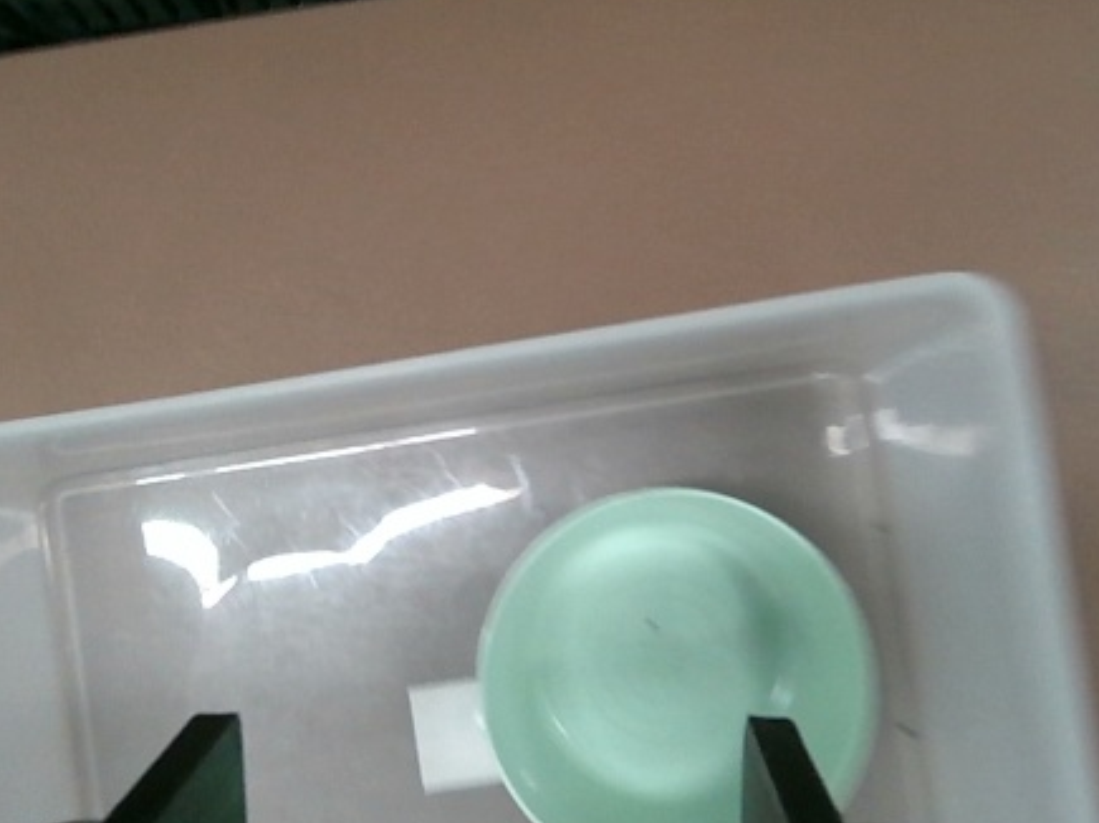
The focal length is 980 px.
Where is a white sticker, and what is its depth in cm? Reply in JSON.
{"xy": [448, 738], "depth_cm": 34.5}
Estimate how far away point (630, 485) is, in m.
0.346
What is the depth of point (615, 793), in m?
0.343
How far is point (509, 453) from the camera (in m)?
0.347
